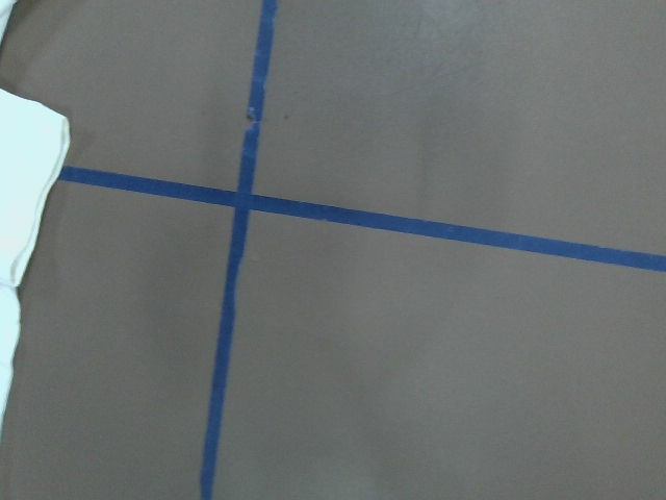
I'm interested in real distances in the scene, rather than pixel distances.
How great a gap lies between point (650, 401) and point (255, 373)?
258 millimetres

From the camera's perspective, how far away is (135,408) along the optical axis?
12.81 inches

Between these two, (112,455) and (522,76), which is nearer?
(522,76)

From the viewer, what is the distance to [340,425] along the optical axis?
0.32 m

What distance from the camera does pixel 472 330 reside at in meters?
0.31

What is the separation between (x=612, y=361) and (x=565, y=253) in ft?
0.25

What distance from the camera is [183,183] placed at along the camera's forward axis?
1.031 feet

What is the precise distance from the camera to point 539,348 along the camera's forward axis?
311mm

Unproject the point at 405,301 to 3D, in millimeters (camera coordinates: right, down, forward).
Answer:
(46, 35, 313)

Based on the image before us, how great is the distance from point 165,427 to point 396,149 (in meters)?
0.24

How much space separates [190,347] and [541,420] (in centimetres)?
23.6

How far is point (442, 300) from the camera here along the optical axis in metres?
0.31

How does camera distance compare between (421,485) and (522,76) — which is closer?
(522,76)

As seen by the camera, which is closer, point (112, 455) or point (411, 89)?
point (411, 89)

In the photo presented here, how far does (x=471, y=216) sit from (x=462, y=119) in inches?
2.41

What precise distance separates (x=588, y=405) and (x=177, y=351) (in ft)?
0.89

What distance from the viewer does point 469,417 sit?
12.44 inches

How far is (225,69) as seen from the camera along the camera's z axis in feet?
1.01

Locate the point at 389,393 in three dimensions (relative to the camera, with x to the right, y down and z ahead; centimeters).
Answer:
(3.7, 9.5, 31.7)

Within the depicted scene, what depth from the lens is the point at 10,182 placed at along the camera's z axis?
315 millimetres

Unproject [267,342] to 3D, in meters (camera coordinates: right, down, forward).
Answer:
(-0.044, 0.062, 0.319)
